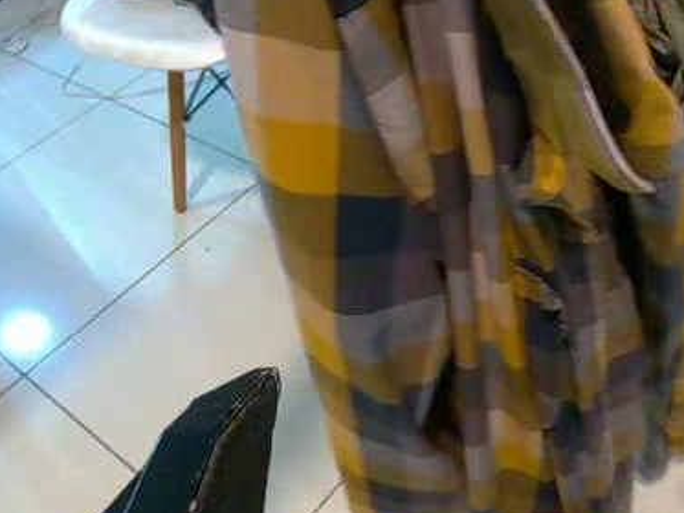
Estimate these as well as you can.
* **camera-to-white stool seen at [153, 28] distance:** 1.06 meters
* **distance camera to the surface at [63, 345]:** 1.31 meters
* **the surface at [171, 55] range from camera:** 1.03 meters
* **depth reading for the surface at [94, 433]:** 1.18 meters
* **the surface at [175, 173] camera depth:** 1.43 meters
* **sensor-to-surface at [178, 152] distance:** 1.39 meters
